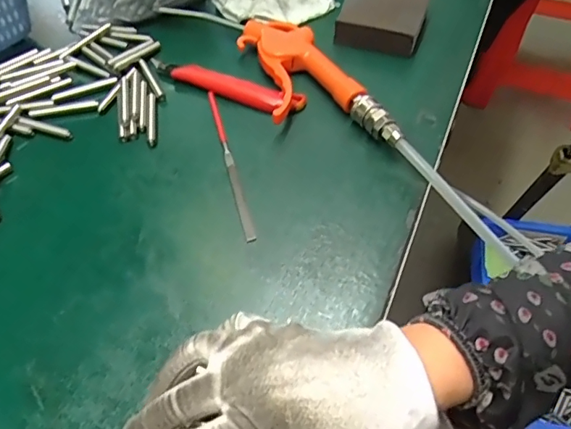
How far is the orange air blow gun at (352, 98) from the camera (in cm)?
42.0
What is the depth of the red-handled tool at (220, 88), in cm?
43.1
